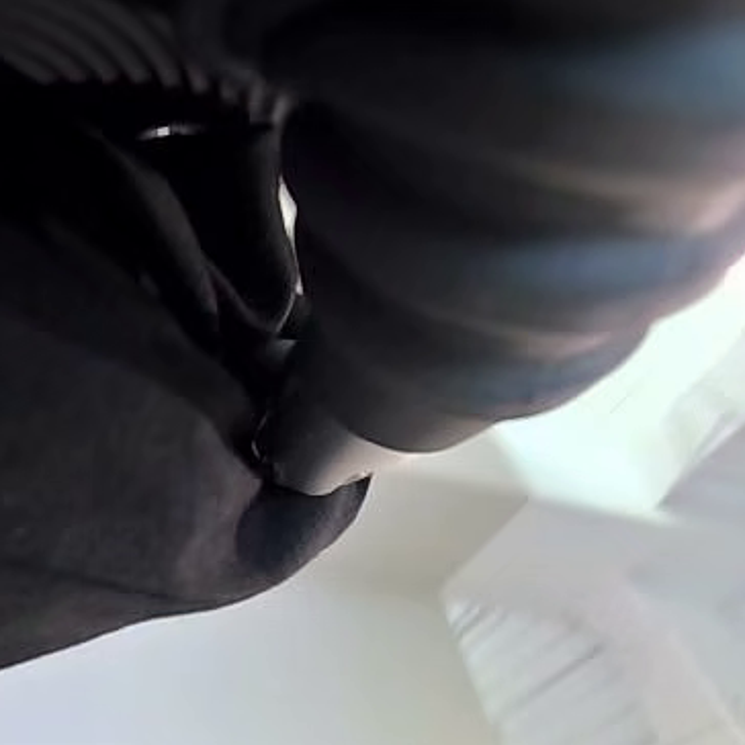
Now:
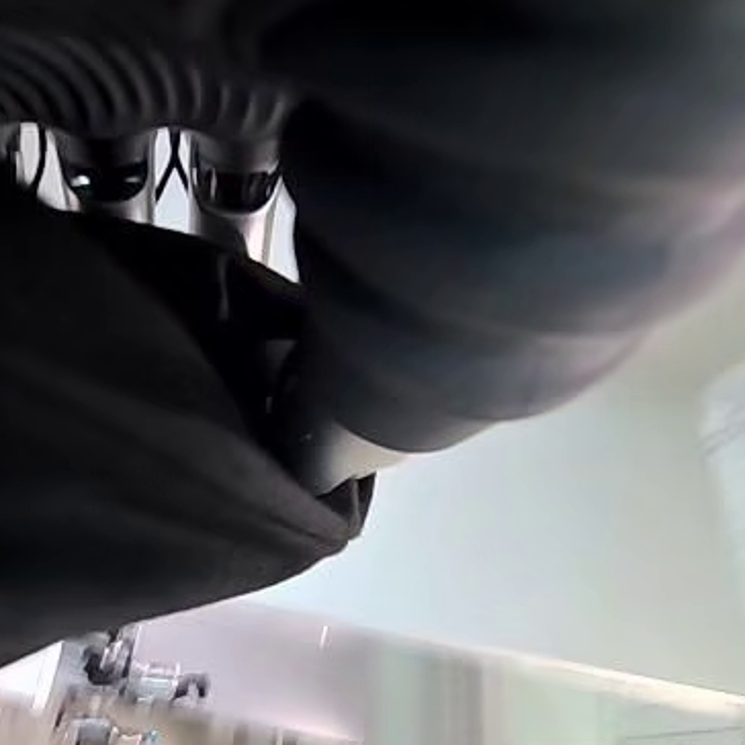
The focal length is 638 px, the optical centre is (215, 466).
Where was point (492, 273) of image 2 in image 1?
on the gripper
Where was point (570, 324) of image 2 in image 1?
on the gripper
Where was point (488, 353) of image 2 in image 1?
on the gripper
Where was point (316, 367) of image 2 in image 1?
on the gripper
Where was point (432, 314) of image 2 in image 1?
on the gripper
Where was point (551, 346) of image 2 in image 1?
on the gripper
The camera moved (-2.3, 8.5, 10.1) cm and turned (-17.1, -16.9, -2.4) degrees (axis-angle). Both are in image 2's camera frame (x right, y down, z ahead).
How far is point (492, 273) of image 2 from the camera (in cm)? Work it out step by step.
Same point in image 1: it moves with the camera, so can't triangulate
Depth by eye ≈ 8.6 cm
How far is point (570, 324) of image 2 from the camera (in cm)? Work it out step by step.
Same point in image 1: it moves with the camera, so can't triangulate
Depth by eye ≈ 9.2 cm
